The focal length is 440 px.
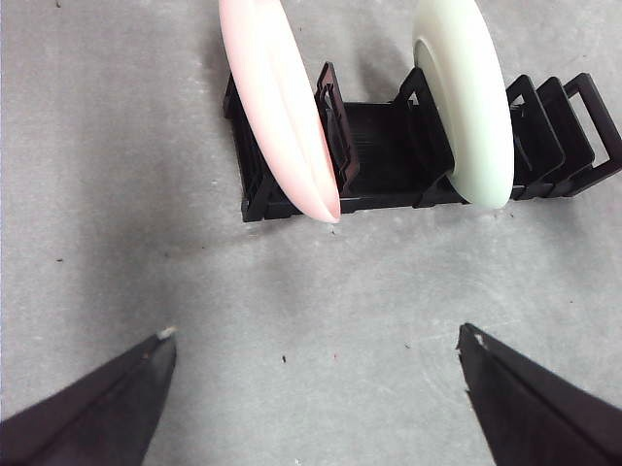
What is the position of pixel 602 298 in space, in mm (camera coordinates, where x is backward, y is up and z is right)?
(-476, -70, 304)

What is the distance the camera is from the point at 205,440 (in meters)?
0.307

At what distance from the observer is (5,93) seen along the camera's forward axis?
0.353 metres

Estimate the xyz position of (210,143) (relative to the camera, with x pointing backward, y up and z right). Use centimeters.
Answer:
(-39.5, 8.1, -9.6)

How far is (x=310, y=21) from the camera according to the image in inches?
19.49

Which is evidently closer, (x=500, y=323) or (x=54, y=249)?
(x=54, y=249)

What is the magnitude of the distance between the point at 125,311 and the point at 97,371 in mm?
243

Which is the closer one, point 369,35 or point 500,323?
point 500,323

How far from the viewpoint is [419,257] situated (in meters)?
0.421

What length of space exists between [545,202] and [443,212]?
142 mm

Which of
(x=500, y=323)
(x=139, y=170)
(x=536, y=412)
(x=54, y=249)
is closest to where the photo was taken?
(x=536, y=412)

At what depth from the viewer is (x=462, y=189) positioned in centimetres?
38.0

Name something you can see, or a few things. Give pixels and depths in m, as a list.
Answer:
- rack [390, 145]: 0.454 m
- pink plate [281, 107]: 0.248 m

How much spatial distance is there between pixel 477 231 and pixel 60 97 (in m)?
0.403

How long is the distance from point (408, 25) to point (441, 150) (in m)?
0.246

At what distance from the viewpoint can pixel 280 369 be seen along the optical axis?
1.117 ft

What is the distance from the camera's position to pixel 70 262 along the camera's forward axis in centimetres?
32.2

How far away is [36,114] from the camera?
0.355 metres
